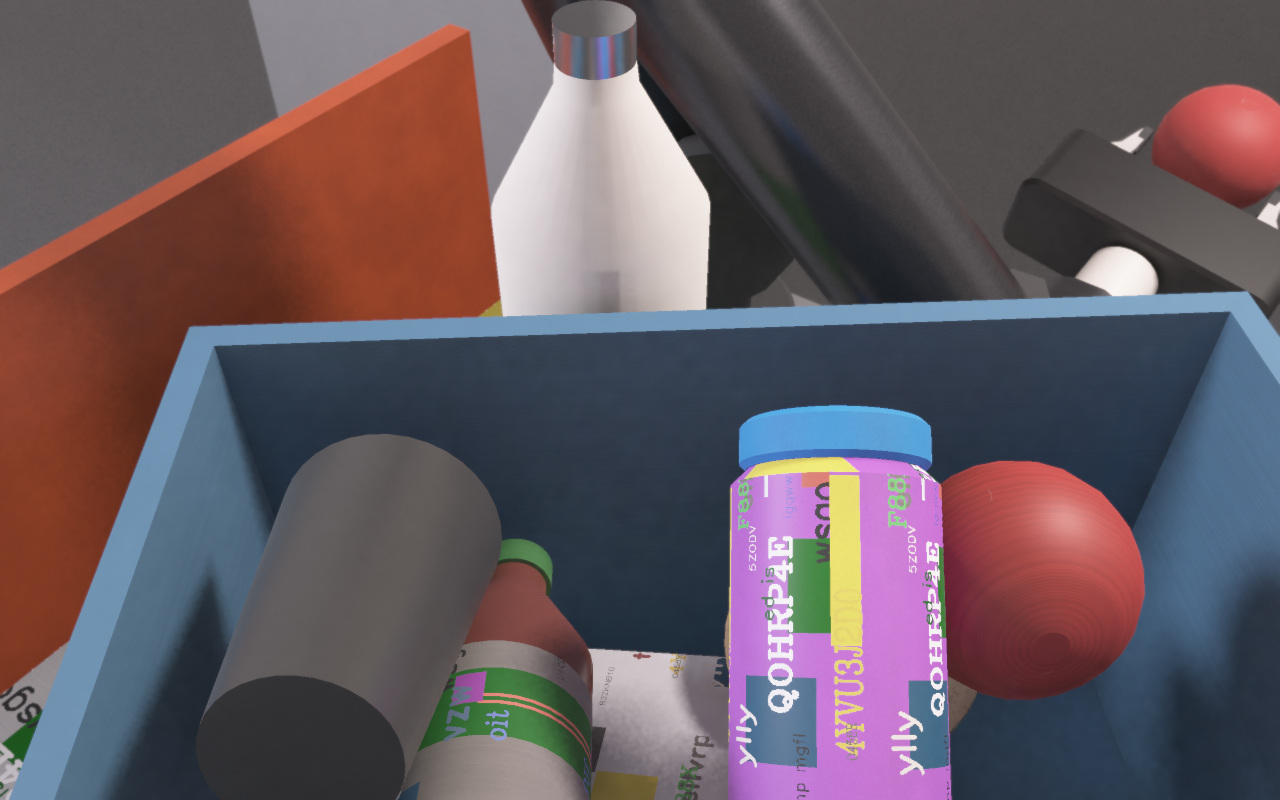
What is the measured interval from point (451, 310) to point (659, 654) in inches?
22.49

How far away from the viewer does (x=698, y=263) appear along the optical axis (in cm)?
45.0

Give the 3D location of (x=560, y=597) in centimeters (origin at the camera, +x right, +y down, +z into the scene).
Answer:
(-3.7, 9.2, 52.6)

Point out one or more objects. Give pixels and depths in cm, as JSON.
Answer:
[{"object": "jar", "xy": [837, 610], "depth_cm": 31.0}, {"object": "cup", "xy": [350, 624], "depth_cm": 30.0}]

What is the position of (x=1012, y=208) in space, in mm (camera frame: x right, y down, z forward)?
(228, -117, 694)

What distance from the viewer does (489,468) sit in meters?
0.464

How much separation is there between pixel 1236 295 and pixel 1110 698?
0.696 feet

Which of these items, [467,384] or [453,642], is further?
[467,384]

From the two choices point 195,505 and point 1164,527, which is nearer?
point 195,505

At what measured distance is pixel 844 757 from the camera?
0.990 ft

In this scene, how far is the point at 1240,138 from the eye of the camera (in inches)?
26.86

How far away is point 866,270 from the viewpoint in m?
0.540

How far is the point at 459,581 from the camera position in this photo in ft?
1.137

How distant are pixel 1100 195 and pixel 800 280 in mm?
1623

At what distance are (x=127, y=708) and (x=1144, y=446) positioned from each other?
15.50 inches

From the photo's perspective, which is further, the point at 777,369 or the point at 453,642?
the point at 777,369

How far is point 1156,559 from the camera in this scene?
489mm

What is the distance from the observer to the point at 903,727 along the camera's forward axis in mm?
306
